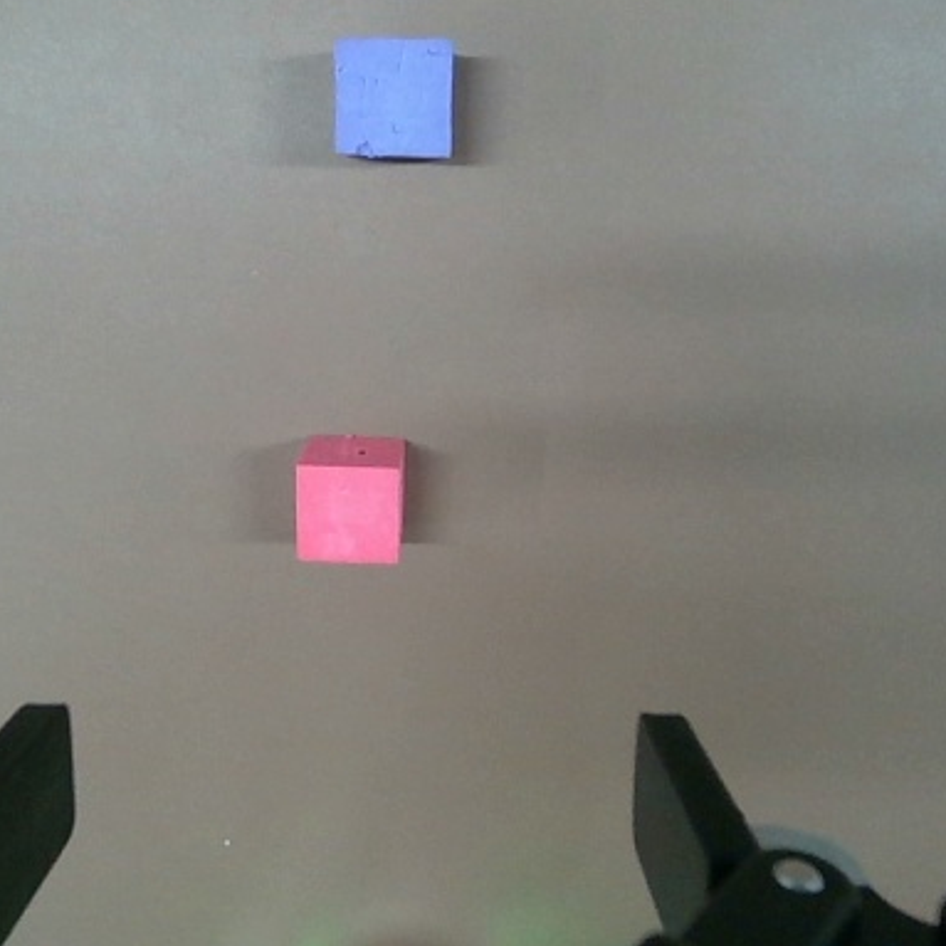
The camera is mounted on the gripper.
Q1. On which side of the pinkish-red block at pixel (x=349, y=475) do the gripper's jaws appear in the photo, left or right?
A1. Right

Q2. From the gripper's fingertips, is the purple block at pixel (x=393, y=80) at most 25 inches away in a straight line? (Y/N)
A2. Y

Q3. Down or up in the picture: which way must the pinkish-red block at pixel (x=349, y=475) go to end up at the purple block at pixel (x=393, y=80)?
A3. Up

